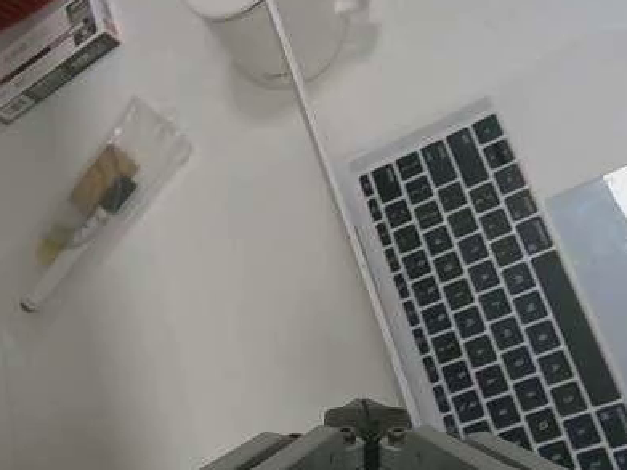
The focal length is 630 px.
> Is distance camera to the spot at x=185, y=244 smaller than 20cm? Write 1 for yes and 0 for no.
0
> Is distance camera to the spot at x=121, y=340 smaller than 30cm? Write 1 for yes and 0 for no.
0
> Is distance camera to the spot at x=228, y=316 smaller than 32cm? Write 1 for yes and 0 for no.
0
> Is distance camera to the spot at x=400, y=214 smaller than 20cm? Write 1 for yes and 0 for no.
0
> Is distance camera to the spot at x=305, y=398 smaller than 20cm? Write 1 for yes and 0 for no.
0
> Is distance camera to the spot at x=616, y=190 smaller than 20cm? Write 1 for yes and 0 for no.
0
